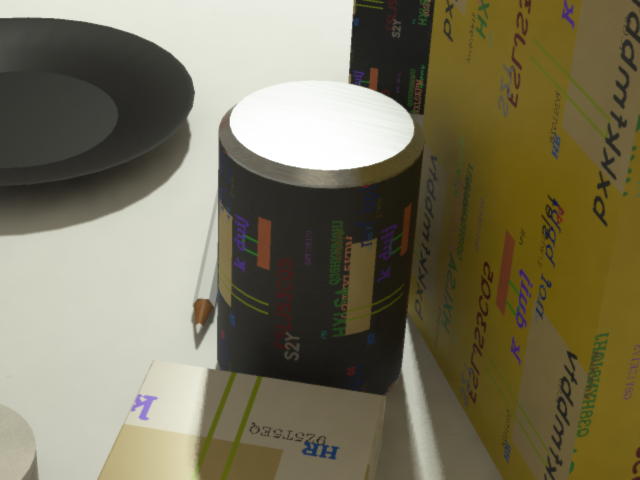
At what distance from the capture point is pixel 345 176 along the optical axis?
470 millimetres

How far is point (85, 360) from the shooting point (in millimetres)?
553

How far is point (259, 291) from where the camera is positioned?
0.500 m

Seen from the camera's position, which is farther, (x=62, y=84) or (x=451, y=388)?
(x=62, y=84)

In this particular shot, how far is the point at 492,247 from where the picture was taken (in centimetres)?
48.9

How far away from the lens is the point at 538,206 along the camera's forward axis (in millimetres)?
447

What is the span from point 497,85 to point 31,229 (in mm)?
255

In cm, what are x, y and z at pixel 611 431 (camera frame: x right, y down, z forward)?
(9.3, 6.1, 44.4)

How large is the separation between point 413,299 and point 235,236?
0.111m

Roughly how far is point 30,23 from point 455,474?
396 millimetres

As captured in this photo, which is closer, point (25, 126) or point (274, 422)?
point (274, 422)

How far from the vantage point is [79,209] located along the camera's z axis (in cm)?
64.6

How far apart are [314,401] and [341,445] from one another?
2.5 centimetres

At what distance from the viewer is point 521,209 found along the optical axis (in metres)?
0.461

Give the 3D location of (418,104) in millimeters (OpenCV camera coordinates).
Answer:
(52, -72, 735)

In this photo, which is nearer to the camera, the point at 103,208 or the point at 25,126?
the point at 103,208

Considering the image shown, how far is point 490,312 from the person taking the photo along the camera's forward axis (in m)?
0.498

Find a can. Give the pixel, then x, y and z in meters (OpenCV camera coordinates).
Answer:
[316,234], at (-0.001, -0.002, 0.479)
